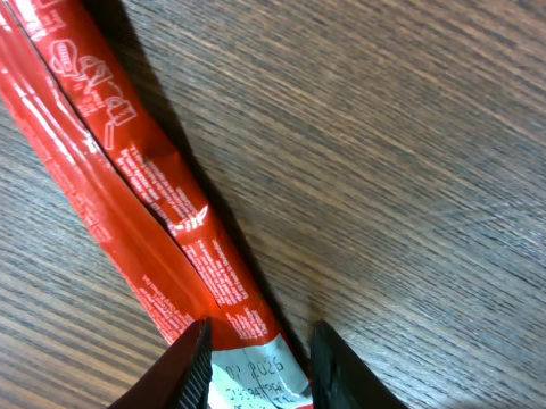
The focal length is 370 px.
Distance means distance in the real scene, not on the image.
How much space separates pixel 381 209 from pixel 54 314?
95 mm

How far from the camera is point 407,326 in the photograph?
93 mm

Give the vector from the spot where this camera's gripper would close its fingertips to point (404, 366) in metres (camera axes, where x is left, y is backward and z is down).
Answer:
(-0.038, -0.002, 0.008)

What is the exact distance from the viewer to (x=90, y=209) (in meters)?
0.086

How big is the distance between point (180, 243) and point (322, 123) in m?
0.043

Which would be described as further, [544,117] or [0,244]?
[0,244]

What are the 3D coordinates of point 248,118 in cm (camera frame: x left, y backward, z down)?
(0.5, -8.1, -1.9)

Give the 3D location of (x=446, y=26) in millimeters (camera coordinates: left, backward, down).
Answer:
(-34, -72, -34)

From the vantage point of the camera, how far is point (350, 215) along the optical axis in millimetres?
86

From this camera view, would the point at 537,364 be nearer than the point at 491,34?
No

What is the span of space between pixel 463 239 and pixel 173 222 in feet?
0.218

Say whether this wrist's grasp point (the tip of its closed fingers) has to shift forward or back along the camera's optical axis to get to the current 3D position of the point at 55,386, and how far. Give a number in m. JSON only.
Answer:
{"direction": "forward", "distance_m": 0.018}

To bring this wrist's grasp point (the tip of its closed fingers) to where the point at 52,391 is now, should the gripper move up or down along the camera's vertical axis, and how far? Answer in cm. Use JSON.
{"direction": "down", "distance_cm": 2.4}

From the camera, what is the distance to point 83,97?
77 mm

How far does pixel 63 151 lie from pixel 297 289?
0.064 metres

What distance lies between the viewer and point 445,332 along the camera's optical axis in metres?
0.093

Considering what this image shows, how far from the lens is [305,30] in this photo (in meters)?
0.074

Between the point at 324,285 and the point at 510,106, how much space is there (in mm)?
56

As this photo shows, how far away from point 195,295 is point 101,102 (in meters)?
0.050

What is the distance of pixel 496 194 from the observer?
8.1cm

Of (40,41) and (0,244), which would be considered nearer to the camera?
(40,41)

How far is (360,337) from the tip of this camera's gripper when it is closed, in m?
0.026

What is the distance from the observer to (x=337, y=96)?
0.255 ft

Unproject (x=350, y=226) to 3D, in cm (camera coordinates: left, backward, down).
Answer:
(-1.8, -8.7, 0.5)

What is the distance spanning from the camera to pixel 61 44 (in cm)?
7.4
